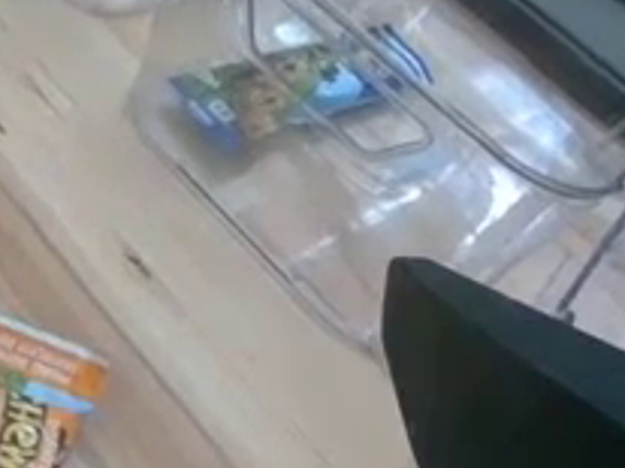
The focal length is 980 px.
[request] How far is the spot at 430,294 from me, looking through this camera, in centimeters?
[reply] I'd say 10.3 centimeters.
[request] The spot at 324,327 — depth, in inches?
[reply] The camera is 14.7 inches from the spot at 324,327.
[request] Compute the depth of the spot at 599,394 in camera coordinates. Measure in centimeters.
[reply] I'd say 8.1 centimeters.
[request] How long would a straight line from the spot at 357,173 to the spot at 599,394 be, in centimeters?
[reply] roughly 35.4 centimeters
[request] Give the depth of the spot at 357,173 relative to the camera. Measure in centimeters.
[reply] That's 43.4 centimeters.
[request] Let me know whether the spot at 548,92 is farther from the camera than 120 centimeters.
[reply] no
